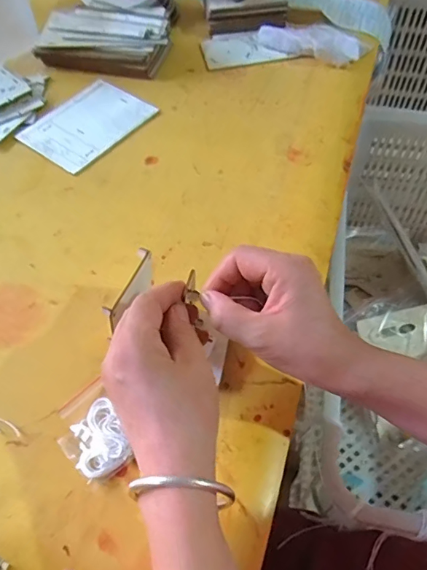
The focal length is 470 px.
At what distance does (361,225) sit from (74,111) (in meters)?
0.580

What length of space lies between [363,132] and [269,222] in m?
0.401

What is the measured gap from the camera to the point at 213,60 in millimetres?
731

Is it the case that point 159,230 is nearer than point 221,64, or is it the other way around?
point 159,230

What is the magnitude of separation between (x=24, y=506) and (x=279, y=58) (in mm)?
683

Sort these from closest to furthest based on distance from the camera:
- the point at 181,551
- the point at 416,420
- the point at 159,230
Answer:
the point at 181,551, the point at 416,420, the point at 159,230

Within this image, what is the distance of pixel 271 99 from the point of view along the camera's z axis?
67.8 centimetres

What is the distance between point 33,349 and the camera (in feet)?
1.483

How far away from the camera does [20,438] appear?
15.76 inches

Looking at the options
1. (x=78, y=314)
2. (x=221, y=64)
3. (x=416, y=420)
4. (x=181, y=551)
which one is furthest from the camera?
(x=221, y=64)

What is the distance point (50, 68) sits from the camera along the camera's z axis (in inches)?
29.26

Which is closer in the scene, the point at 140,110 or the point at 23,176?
the point at 23,176

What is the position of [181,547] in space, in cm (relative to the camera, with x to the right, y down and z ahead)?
(-1.9, 15.4, 26.6)

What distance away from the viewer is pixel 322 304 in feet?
1.073

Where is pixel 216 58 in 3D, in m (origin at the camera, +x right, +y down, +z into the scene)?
(0.004, -0.339, 0.738)

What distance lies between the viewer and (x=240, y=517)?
0.357 metres

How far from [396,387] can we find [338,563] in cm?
25.5

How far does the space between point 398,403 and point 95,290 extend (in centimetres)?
30.9

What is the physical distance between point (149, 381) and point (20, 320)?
24.0 cm

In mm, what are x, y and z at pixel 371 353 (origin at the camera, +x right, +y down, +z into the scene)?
(111, 48, 331)

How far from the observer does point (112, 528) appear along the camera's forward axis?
0.358m

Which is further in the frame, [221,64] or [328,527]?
[221,64]

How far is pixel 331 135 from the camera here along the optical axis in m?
0.624
